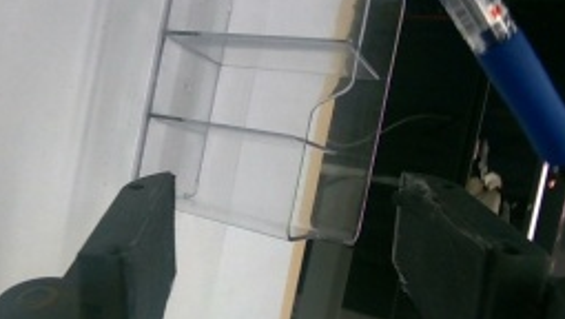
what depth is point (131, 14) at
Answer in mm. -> Point (131, 14) appears at a camera distance of 216 millimetres.
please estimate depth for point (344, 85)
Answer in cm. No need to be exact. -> The camera is separated from point (344, 85) by 19 centimetres.
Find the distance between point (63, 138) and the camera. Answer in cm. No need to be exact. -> Point (63, 138) has a depth from the camera of 19 centimetres.
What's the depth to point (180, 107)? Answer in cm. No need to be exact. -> Seen from the camera, point (180, 107) lies at a depth of 23 centimetres.
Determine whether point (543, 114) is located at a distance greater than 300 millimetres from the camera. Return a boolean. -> false
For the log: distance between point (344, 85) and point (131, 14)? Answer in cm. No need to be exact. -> The segment joining point (344, 85) and point (131, 14) has a length of 10 centimetres.
